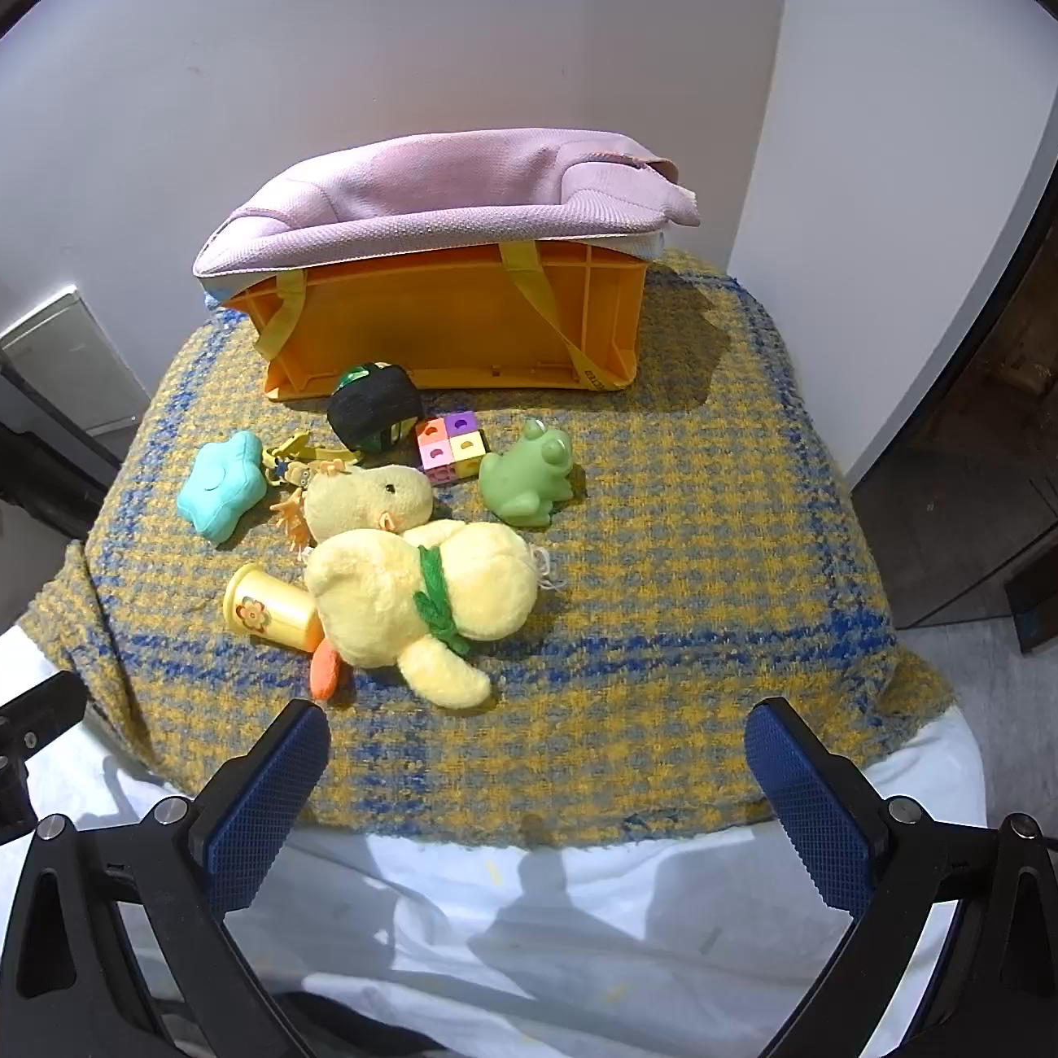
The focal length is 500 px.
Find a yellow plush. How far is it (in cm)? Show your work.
Location: (382, 604)
Edge pixels: (321, 544), (509, 634)
Apparent size = √((509 - 321)² + (634 - 544)²) = 208 px
Actual size ≈ 9.9 cm
Depth = focal length × actual size / apparent size = 500 × 9.9 / 208 = 23.8 cm
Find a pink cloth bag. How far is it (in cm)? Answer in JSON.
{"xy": [499, 185], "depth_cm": 33.0}
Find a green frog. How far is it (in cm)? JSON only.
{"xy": [522, 479], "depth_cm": 28.5}
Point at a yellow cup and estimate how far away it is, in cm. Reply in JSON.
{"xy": [268, 608], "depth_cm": 24.1}
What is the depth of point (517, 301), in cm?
28.2
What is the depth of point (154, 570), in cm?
28.8
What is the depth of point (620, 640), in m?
0.264
